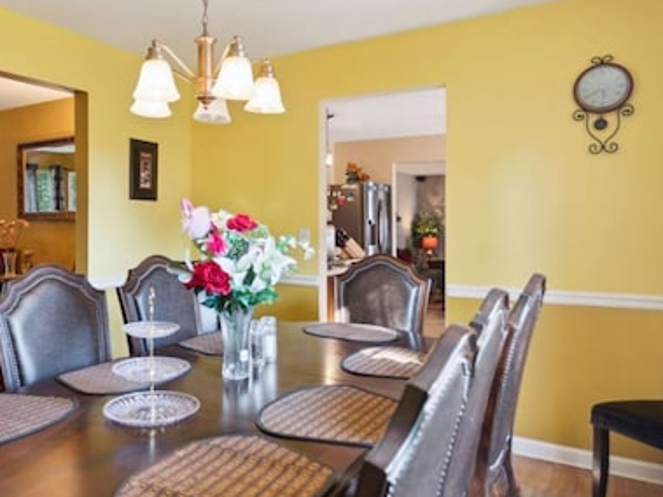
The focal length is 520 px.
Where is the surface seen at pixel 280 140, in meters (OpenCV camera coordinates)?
(-0.37, -0.75, 3.61)

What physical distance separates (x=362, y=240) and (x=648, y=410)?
440cm

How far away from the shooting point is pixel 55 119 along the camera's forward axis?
4.45 metres

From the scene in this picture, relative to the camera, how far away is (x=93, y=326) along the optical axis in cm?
190

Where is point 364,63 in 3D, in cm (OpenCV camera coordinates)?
(19, -117, 333)

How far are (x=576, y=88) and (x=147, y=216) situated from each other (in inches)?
106

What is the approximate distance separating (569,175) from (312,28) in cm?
163

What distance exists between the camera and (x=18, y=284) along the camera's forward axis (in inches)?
66.3

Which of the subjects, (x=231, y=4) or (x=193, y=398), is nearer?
(x=193, y=398)

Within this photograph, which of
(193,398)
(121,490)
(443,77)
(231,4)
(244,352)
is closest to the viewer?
(121,490)

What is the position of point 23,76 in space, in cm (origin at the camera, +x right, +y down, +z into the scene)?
(-175, -98, 270)

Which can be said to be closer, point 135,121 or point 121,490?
point 121,490

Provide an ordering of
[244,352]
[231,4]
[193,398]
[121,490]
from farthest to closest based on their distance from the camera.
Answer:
1. [231,4]
2. [244,352]
3. [193,398]
4. [121,490]

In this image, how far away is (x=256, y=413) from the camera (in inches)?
53.6

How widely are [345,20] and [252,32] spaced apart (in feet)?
1.85

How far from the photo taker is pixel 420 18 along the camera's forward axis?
118 inches

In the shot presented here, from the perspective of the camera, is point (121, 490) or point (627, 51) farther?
point (627, 51)

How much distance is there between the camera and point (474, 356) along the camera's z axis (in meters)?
0.90

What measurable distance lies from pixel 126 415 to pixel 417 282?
1687 millimetres

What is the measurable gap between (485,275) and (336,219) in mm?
3828

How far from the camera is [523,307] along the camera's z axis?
1.62 metres

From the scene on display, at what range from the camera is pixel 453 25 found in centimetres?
309

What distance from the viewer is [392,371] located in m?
1.81
